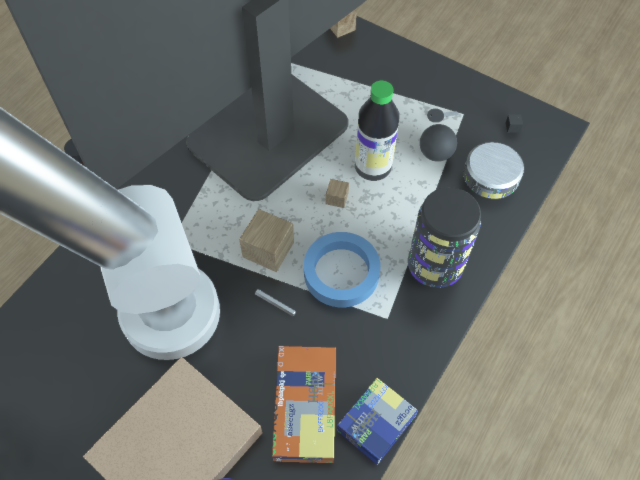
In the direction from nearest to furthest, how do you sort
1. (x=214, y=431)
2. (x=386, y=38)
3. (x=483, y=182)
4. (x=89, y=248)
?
(x=89, y=248) → (x=214, y=431) → (x=483, y=182) → (x=386, y=38)

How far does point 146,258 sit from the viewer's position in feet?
2.475

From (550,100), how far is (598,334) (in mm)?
761

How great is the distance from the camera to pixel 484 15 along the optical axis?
2347 millimetres

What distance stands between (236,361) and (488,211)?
1.411 feet

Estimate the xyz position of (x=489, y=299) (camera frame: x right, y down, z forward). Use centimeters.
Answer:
(43.7, 15.3, 183.9)

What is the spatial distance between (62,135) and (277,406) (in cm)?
149.2

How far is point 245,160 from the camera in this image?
1.092m

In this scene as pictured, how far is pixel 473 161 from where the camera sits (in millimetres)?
1062

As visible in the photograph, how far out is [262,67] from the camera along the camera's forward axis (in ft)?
3.098

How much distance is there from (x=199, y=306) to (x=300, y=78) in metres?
0.450

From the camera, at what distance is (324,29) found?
1052 mm

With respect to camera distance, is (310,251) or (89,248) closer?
(89,248)

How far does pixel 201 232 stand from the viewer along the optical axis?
104.0 centimetres

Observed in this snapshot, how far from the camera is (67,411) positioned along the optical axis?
2.984 ft

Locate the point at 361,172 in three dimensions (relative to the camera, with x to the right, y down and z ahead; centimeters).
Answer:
(6.3, -10.2, 108.0)

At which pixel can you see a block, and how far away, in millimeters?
(337, 193), 1040 millimeters

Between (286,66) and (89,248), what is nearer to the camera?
(89,248)
